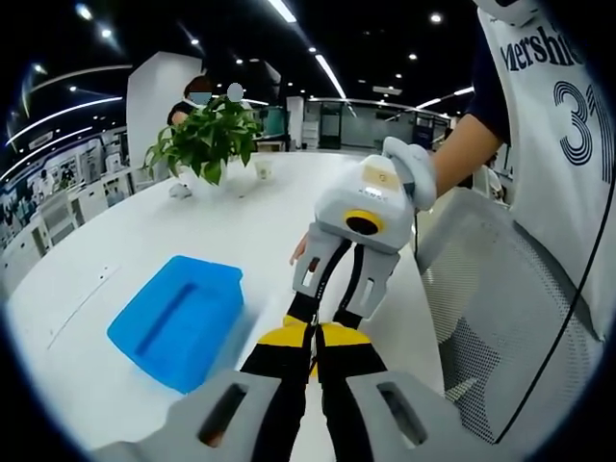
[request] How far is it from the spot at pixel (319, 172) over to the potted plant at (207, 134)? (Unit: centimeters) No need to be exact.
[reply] 58 cm
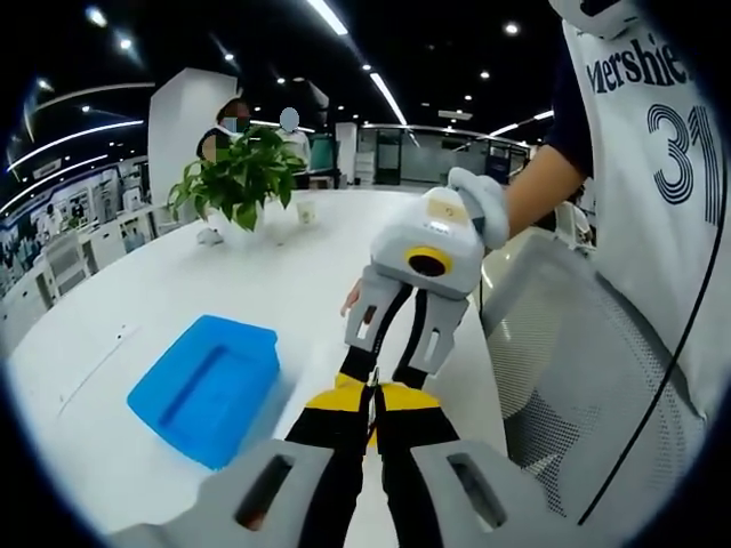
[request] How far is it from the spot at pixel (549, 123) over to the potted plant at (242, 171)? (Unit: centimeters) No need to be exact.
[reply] 576 cm
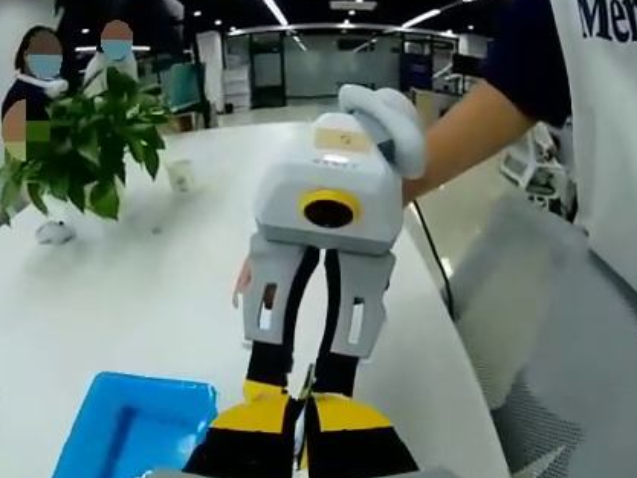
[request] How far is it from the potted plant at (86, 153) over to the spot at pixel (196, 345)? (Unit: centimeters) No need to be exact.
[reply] 34 cm
